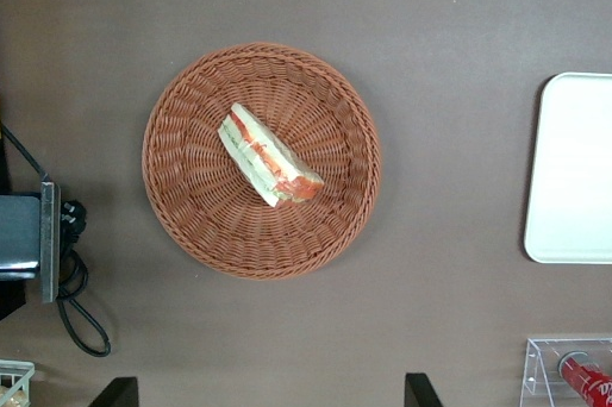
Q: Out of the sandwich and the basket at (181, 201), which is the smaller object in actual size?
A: The sandwich.
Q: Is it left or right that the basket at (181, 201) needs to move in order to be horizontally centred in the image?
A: Right.
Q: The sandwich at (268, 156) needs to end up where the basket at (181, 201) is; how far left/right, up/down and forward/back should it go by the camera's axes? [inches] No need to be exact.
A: Left: 5 inches, then down: 2 inches, then forward: 2 inches.
